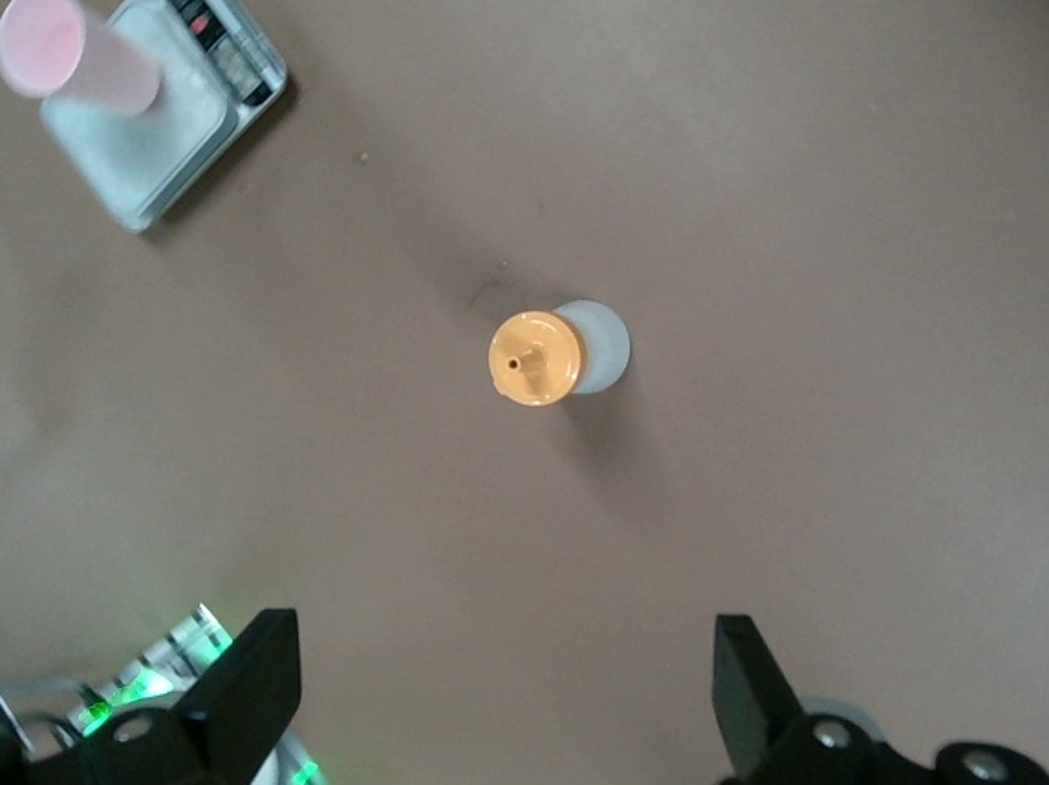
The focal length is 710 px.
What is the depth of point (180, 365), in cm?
63.6
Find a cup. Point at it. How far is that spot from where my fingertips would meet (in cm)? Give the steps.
Where the fingertips would meet: at (512, 628), depth ≈ 16.4 cm
Cup: at (55, 48), depth ≈ 50.9 cm
Ahead = object depth − fingertip depth = 50.9 − 16.4 = 34.5 cm
Right of the fingertips ≈ -35.4 cm
Down from the fingertips ≈ -29.4 cm
Straight-line distance = √(ahead² + right² + down²) = √(34.5² + (-35.4)² + (-29.4)²) = 57.5 cm
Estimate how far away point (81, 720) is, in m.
0.676
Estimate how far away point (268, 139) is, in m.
0.603
